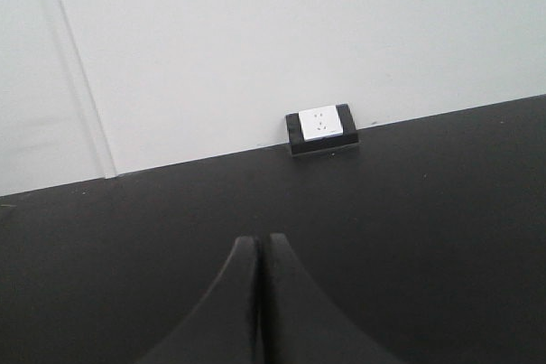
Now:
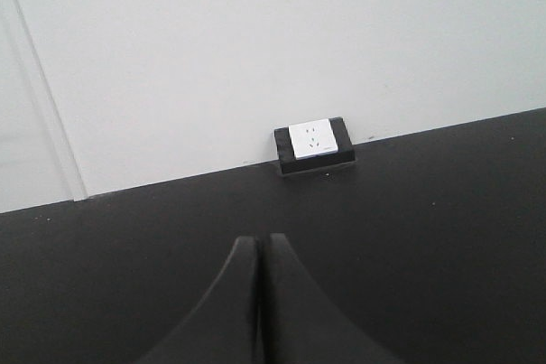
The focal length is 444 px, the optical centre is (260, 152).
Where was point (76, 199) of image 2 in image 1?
[107, 176]
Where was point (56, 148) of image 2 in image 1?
[90, 130]
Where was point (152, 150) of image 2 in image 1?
[175, 133]
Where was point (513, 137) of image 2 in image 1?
[504, 122]
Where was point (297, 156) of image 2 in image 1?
[306, 138]
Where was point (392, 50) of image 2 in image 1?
[394, 42]
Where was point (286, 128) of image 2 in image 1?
[296, 114]
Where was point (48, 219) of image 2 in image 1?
[84, 193]
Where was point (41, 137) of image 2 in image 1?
[77, 120]
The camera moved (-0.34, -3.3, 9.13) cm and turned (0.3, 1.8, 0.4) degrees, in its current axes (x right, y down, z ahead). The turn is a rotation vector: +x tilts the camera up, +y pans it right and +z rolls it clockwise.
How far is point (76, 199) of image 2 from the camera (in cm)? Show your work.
Match in image 1: (107, 176)
Lens distortion: small
With the camera's turn undone = (107, 176) rotated by (-0.3, -1.8, -0.4) degrees = (91, 180)
Parallax in y = 180 - 199 = -19 px
Pixels from centre = 180 - 152 = 28 px
Depth = (focal length * move down - pixels from centre * move ahead) / parallax = (444 * (-3.3) - 28 * 9.13) / (-19) = (-1465.2 - 255.64) / (-19) = -1720.84 / (-19) = 90.6 cm
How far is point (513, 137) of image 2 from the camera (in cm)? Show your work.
Match in image 1: (504, 122)
Lens distortion: small
With the camera's turn undone = (504, 122) rotated by (-0.3, -1.8, -0.4) degrees = (486, 123)
Parallax in x = 486 - 513 = -27 px
Pixels from centre = 486 - 260 = 226 px
Depth = (focal length * move right - pixels from centre * move ahead) / parallax = (444 * (-0.34) - 226 * 9.13) / (-27) = (-150.96 - 2063.38) / (-27) = -2214.34 / (-27) = 82.0 cm
